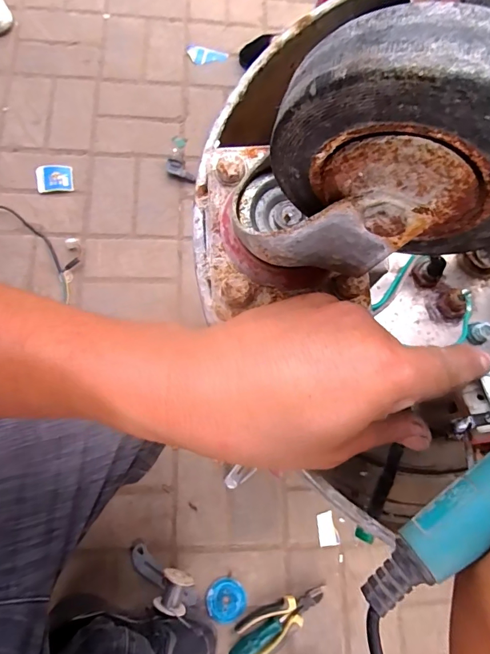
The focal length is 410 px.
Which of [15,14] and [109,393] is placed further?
[15,14]

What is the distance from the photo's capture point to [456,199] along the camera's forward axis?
13.6 cm

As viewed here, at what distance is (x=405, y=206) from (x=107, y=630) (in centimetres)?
65.9

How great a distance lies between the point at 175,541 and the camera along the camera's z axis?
0.717m

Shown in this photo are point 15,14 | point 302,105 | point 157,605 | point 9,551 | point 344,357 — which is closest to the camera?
point 302,105

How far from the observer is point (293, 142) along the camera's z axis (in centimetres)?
14.2

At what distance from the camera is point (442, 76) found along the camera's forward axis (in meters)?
0.102

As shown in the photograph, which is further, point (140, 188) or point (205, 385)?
point (140, 188)

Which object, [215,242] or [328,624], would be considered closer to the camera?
[215,242]

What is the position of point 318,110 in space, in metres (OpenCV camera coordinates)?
(0.022, -0.066, 0.125)

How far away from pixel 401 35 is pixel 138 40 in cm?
113.2

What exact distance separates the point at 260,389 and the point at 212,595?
69.8 cm

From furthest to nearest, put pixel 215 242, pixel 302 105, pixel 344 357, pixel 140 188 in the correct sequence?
1. pixel 140 188
2. pixel 215 242
3. pixel 344 357
4. pixel 302 105

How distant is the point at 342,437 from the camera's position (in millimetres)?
154

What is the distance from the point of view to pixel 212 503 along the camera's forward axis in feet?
2.435

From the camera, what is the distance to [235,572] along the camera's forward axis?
71.3cm

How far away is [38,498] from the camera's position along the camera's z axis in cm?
42.7

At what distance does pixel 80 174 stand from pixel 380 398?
92.3 cm

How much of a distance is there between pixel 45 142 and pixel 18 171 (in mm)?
94

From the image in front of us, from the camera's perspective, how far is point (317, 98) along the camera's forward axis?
0.399 ft

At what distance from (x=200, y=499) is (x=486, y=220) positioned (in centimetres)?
71.1

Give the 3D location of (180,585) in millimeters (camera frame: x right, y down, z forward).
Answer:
(-105, 417, 662)

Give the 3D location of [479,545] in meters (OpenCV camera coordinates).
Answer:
(0.068, 0.063, 0.118)
